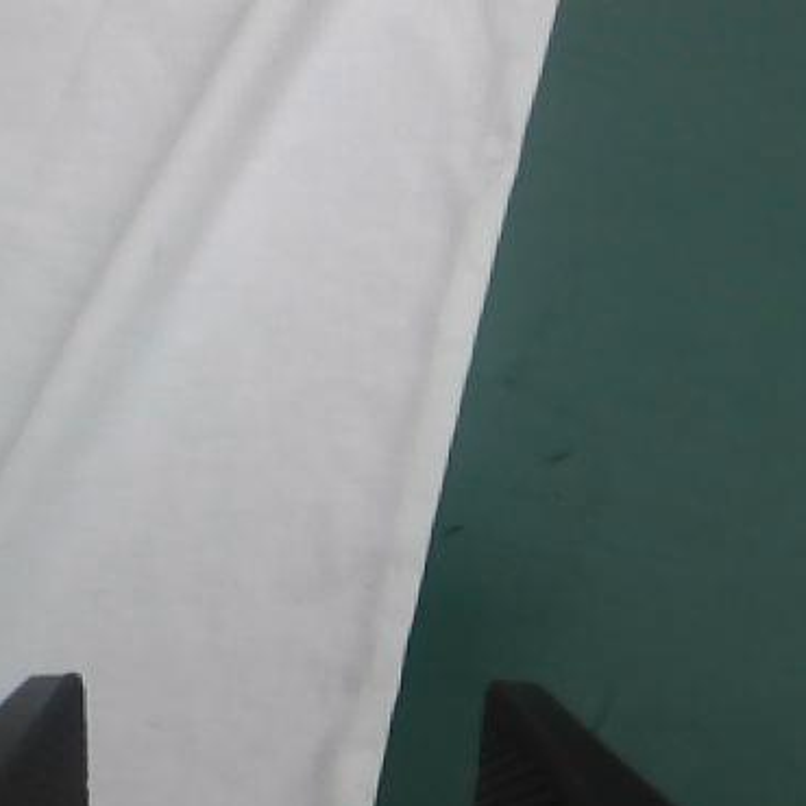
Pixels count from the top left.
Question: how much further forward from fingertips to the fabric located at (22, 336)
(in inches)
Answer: 6.7 inches

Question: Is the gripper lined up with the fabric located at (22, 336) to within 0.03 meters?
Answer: no

